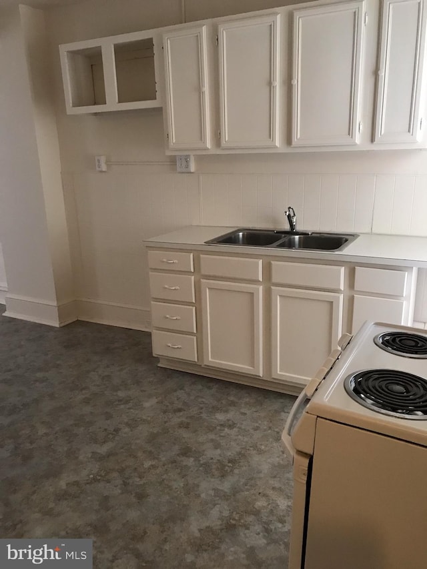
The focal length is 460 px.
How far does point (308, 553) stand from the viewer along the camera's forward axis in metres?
1.10

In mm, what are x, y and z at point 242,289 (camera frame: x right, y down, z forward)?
(172, 32, 2736)

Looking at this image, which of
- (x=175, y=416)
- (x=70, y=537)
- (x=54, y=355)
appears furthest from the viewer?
(x=54, y=355)

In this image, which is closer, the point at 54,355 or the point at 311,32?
the point at 311,32

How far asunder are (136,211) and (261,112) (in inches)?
57.5

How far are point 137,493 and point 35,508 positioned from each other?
43 centimetres

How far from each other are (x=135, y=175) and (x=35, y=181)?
0.91 metres

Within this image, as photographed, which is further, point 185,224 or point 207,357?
point 185,224

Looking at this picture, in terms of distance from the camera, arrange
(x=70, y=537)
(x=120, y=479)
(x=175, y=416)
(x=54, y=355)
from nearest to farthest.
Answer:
(x=70, y=537) < (x=120, y=479) < (x=175, y=416) < (x=54, y=355)

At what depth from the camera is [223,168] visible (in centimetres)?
329

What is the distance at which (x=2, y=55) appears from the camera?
147 inches

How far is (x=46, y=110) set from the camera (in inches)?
151

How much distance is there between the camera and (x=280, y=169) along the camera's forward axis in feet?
10.1

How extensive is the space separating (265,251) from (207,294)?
490 millimetres

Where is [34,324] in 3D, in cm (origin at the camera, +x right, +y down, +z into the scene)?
(-164, 37, 422)

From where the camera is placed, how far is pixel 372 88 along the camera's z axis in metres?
2.42

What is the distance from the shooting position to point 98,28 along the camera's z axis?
3514 mm

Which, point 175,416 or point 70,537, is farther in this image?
point 175,416

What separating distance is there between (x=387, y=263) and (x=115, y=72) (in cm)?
223

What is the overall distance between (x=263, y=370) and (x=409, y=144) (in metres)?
1.50

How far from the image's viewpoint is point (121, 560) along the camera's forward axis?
1699 mm

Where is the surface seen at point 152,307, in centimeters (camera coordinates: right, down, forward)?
(-41, 15, 312)

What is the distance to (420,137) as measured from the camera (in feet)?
7.83
